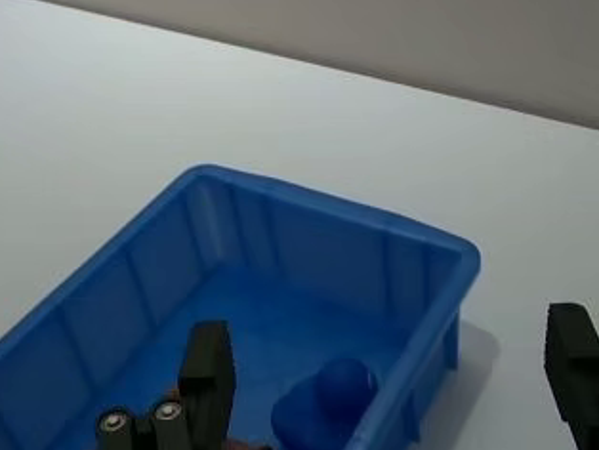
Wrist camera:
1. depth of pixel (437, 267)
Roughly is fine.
15 inches.
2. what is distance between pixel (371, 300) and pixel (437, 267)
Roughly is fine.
2 inches.
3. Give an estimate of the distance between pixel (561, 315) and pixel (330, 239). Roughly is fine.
10 inches.
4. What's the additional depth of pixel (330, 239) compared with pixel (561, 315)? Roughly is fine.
9 inches.
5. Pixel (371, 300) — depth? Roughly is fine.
16 inches.
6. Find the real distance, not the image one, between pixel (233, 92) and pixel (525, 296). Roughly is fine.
12 inches.
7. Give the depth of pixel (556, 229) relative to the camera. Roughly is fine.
18 inches.
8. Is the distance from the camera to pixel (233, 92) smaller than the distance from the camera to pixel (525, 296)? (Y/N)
N.
